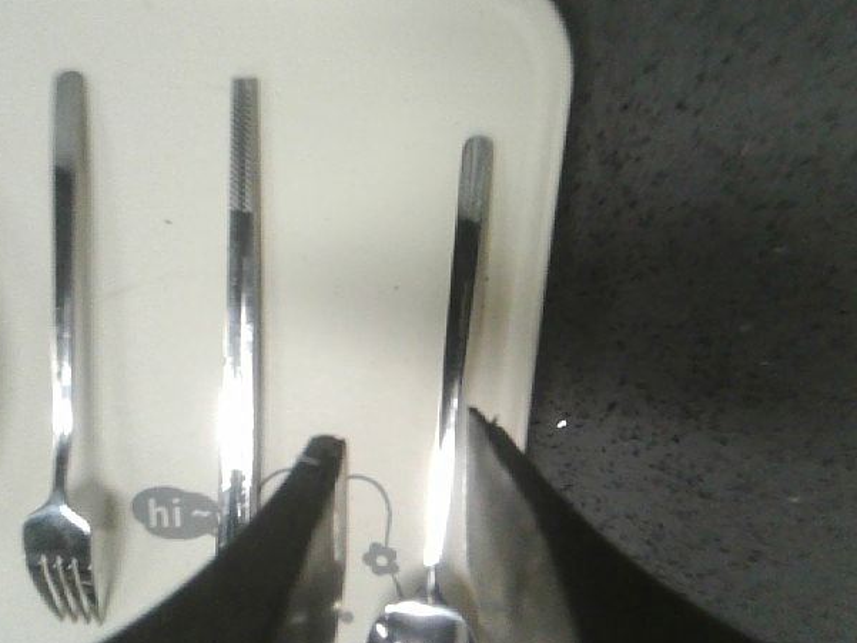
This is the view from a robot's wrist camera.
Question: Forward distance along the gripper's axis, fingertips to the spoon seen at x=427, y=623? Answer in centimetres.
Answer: 7.9 cm.

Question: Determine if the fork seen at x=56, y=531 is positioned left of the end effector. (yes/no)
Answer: Yes.

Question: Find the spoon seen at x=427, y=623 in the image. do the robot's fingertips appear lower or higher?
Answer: Higher.

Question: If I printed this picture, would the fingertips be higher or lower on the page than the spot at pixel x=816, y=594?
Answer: Higher.

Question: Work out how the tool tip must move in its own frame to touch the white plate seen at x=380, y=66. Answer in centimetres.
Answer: 0.9 cm to the left, then 6.0 cm up, then 12.8 cm forward.

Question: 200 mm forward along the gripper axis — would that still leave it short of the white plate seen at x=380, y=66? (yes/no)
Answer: No.

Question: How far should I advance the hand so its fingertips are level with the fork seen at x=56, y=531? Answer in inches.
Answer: 3.5 in.

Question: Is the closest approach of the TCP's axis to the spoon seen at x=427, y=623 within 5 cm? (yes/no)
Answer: No.

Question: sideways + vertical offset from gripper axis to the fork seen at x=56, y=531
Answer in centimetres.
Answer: 11.3 cm to the left, then 8.1 cm down.

